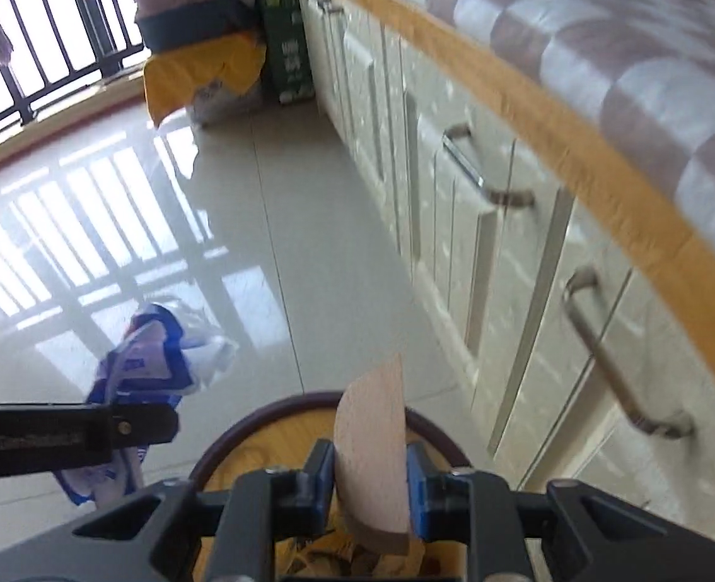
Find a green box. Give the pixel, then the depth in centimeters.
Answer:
(289, 50), 119.6 centimeters

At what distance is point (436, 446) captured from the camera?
1.155 feet

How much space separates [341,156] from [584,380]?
36.60 inches

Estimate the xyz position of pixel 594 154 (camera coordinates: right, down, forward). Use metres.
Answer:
(0.089, -0.054, 0.157)

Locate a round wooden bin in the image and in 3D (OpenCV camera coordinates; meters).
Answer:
(263, 441), at (-0.083, 0.130, 0.391)

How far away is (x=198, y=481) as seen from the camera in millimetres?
347

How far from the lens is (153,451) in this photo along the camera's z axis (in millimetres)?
648

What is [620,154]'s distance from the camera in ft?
0.455

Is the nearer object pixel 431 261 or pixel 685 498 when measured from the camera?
pixel 685 498

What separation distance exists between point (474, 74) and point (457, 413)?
19.61 inches

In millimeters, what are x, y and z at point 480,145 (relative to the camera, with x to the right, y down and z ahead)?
(89, -108, 327)

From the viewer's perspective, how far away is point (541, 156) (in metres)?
0.206

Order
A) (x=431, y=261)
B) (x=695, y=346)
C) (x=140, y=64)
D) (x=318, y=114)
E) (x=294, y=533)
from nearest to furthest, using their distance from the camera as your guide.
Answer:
(x=294, y=533), (x=695, y=346), (x=431, y=261), (x=318, y=114), (x=140, y=64)

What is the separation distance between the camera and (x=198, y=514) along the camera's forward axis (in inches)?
3.27

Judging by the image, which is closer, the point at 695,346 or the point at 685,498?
the point at 695,346

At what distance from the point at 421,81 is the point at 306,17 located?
0.777 m

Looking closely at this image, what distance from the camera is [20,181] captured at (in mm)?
1417

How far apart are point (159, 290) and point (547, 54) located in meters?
0.868

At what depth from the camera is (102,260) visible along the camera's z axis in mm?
987

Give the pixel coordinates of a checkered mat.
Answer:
(678, 56)
